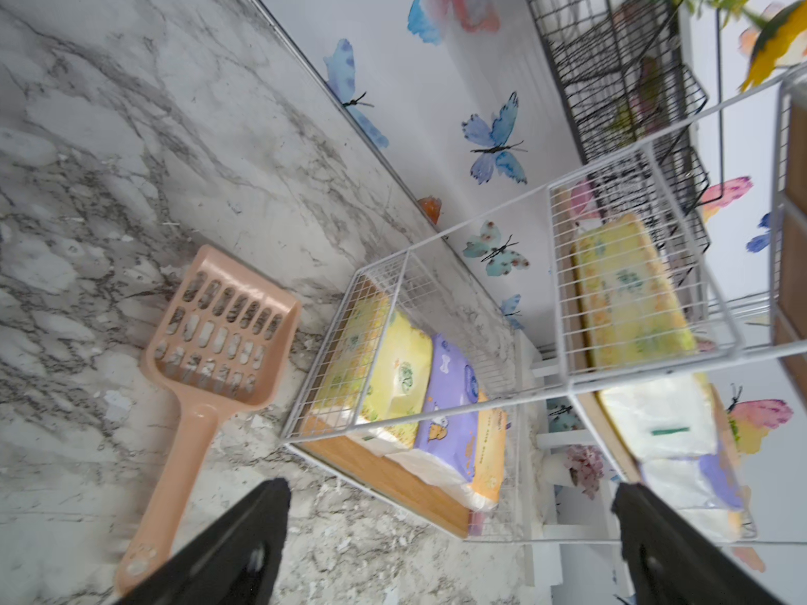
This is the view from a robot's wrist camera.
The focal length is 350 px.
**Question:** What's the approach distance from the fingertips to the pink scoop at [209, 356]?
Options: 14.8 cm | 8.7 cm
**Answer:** 14.8 cm

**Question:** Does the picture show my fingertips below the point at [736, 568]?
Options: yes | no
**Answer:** no

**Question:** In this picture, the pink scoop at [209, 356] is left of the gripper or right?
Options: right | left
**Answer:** left

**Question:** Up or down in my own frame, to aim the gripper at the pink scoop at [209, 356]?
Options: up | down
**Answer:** down

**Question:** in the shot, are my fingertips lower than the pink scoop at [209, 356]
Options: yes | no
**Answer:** yes

